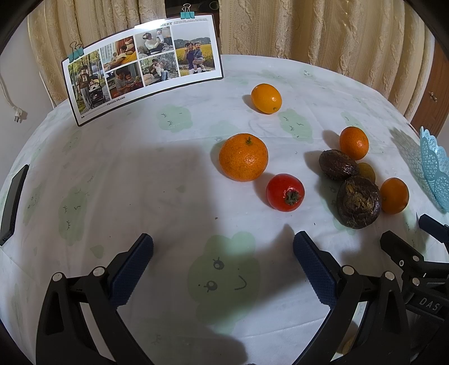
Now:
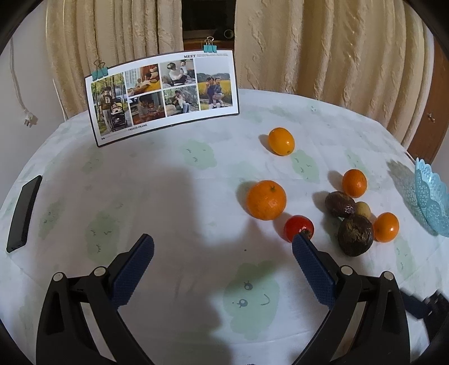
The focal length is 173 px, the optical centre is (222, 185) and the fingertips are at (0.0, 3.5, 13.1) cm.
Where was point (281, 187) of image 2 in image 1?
[261, 141]
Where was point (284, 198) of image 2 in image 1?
[265, 154]
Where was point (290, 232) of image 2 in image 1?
[273, 194]
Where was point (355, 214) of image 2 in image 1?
[357, 175]
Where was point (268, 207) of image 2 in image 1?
[243, 164]
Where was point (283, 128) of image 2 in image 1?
[267, 84]
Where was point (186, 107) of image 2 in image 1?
[164, 75]
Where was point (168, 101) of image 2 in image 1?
[146, 70]
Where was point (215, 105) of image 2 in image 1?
[196, 70]
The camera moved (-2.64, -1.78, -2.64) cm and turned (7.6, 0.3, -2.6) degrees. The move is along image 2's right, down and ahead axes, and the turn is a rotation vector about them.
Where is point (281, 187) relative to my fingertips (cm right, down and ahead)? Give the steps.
Same point in image 1: (261, 141)
Lens distortion: too large to triangulate
Estimated depth ≈ 16.2 cm
Right of the camera ≈ 5.7 cm
Down from the camera ≈ 0.2 cm
Offset = (right, down, depth) - fingertips = (5.7, 0.2, 16.2) - (0.0, 3.5, 13.1) = (5.7, -3.3, 3.1) cm
Would the fingertips close on that exact spot? no
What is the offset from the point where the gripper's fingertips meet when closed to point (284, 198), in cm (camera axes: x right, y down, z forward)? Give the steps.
Same point in image 1: (265, 154)
Lens distortion: too large to triangulate
Estimated depth ≈ 15.8 cm
Right of the camera ≈ 5.9 cm
Down from the camera ≈ 1.3 cm
Offset = (right, down, depth) - fingertips = (5.9, 1.3, 15.8) - (0.0, 3.5, 13.1) = (5.9, -2.2, 2.7) cm
Would the fingertips close on that exact spot? no
